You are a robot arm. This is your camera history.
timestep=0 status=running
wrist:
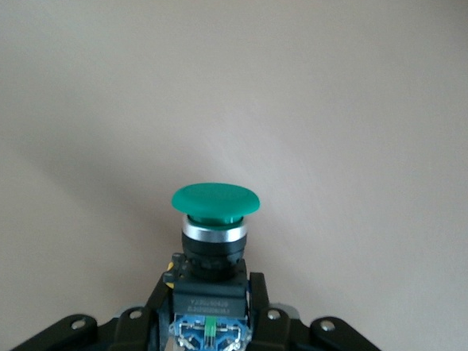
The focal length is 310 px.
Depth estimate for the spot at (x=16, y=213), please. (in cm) Looks like 24.5 centimetres.
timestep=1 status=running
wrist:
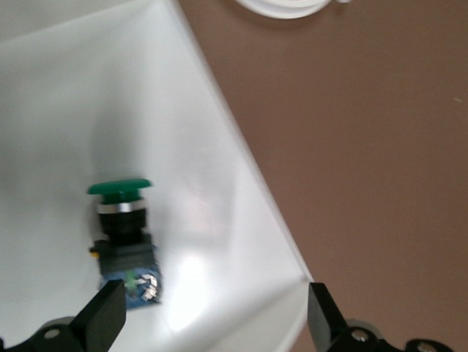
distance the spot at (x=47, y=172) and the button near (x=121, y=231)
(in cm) That's roughly 6.3 centimetres.
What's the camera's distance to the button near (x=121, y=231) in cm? Approximately 21.3 centimetres.
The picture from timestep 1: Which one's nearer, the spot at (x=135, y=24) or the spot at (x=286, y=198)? The spot at (x=135, y=24), I think.
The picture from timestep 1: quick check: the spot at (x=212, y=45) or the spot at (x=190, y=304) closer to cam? That would be the spot at (x=190, y=304).
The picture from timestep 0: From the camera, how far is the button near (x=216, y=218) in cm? 12.9 centimetres.
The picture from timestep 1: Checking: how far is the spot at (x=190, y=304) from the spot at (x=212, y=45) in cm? Somewhere around 23.7 centimetres.
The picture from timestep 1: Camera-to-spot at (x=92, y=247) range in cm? That's 21.5 centimetres.
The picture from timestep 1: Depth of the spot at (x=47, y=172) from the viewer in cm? The depth is 21.1 centimetres.
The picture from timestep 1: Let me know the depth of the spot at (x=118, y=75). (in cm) Somewhere near 22.5 centimetres.
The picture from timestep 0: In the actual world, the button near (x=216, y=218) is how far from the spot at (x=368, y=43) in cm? My estimate is 22.2 centimetres.
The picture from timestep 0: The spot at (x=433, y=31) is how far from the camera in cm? Close to 26.3 centimetres.
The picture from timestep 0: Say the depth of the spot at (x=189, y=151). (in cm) It's roughly 25.2 centimetres from the lens.
